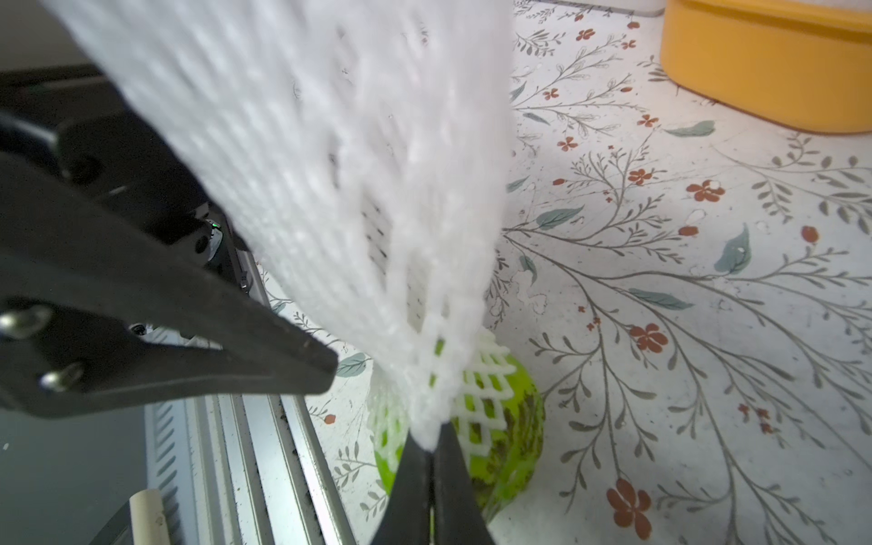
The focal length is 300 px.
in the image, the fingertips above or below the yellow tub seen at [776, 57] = below
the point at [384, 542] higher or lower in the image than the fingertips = lower
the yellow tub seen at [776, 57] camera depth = 16.3 centimetres
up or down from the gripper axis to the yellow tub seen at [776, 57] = up
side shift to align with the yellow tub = 18.4 centimetres to the right
